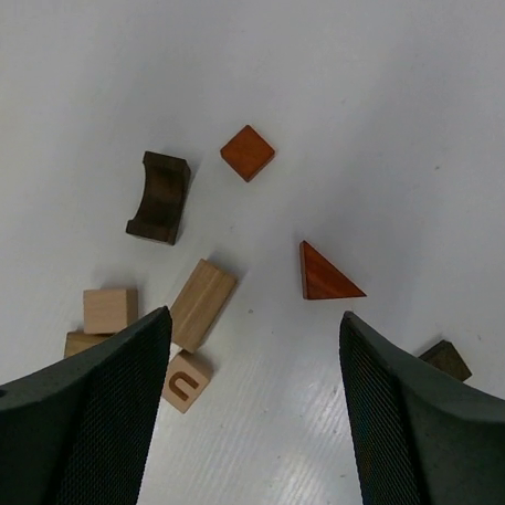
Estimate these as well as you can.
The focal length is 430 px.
Suppose the tan block @ [189, 375] and the brownish-tan wooden block @ [111, 309] swapped positions. From the camera's view, which side of the brownish-tan wooden block @ [111, 309] would the tan block @ [189, 375] sit on, right or left?
[A] right [B] left
B
For an arm entering from the left edge of the camera's view, which of the tan block @ [189, 375] or the brownish-tan wooden block @ [111, 309] is first in line?
[A] the tan block [B] the brownish-tan wooden block
B
